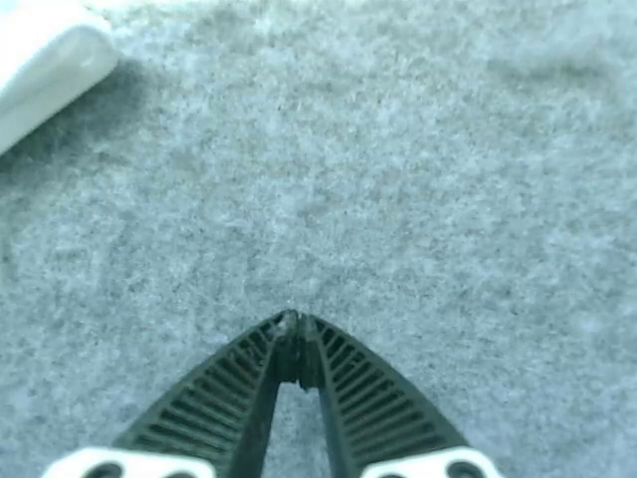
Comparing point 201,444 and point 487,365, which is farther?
point 487,365

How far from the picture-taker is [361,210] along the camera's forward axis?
14.1cm

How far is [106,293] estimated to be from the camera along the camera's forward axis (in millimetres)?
149

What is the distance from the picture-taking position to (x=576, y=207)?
13.3cm

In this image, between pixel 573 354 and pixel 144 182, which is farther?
pixel 144 182

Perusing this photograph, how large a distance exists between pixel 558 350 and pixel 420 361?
38mm

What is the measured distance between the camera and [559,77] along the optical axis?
5.49 inches

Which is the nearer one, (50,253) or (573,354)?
(573,354)

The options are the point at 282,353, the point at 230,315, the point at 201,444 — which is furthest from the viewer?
the point at 230,315

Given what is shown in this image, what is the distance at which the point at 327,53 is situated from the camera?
15.2cm

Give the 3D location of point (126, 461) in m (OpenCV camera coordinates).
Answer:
(-0.032, 0.035, 0.070)

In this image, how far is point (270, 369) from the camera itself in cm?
10.6

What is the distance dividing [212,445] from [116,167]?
11.1cm

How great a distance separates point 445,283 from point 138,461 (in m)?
0.093

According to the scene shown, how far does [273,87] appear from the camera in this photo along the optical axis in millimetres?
152

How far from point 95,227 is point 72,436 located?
67 mm

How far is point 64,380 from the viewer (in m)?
0.146

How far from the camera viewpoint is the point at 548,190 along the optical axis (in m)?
0.134

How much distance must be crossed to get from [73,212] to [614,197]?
17.3 centimetres

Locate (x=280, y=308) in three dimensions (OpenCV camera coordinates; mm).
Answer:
(-16, 21, 140)

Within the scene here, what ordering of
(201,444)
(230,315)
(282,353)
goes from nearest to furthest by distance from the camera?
(201,444) < (282,353) < (230,315)

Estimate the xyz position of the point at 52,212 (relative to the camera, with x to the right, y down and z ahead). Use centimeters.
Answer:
(-9.6, -0.9, 15.6)

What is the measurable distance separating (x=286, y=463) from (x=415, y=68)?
0.129 m
